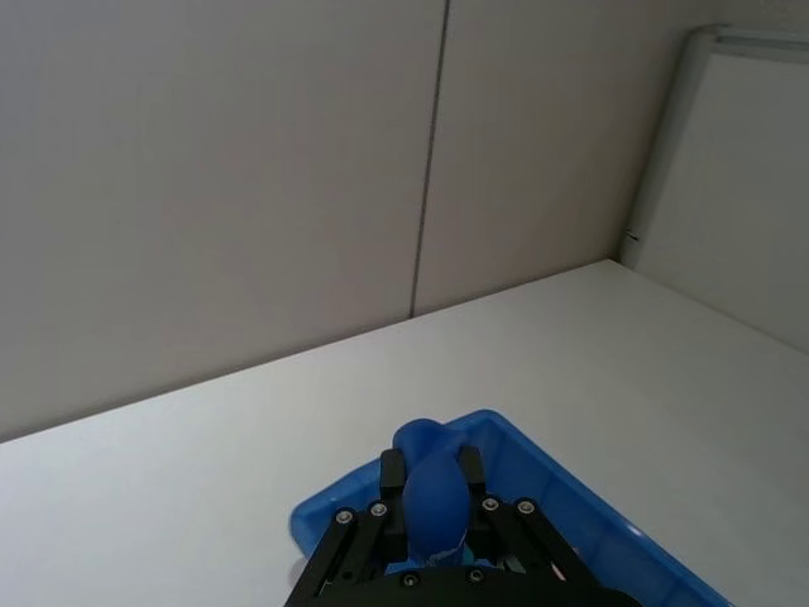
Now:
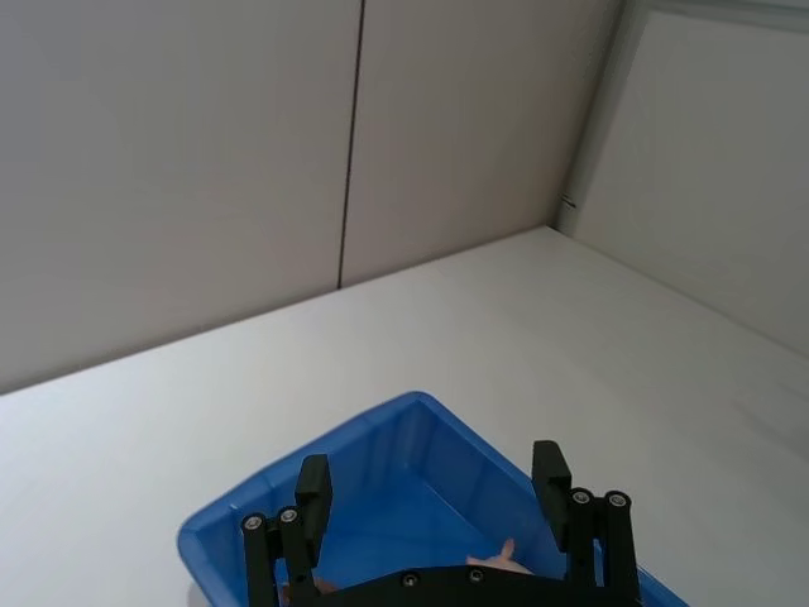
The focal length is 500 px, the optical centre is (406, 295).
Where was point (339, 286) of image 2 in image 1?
[412, 314]
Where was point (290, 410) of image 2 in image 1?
[372, 423]
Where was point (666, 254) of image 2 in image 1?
[737, 286]
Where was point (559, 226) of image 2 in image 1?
[621, 259]
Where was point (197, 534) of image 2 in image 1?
[305, 518]
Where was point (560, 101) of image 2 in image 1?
[625, 139]
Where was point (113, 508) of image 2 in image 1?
[229, 498]
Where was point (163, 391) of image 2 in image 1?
[265, 402]
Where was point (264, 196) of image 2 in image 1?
[352, 234]
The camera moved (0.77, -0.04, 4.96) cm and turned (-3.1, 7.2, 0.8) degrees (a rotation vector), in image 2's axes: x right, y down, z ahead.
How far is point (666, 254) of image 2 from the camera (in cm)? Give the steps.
In image 1: (737, 286)
Lens distortion: small
With the camera's turn undone = (737, 286) rotated by (3.1, -7.2, -0.8) degrees = (654, 257)
Disparity in x = 654 - 666 = -12 px
Pixels from centre = 654 - 406 = 248 px
Depth = (focal length * move right - pixels from centre * move ahead) / disparity = (500 * 0.77 - 248 * 4.96) / (-12) = (385 - 1230.08) / (-12) = -845.08 / (-12) = 70.4 cm
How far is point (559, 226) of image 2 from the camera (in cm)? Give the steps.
In image 1: (621, 259)
Lens distortion: small
With the camera's turn undone = (621, 259) rotated by (3.1, -7.2, -0.8) degrees = (550, 231)
Disparity in x = 550 - 559 = -9 px, too small to triangulate
Depth: about 81.3 cm
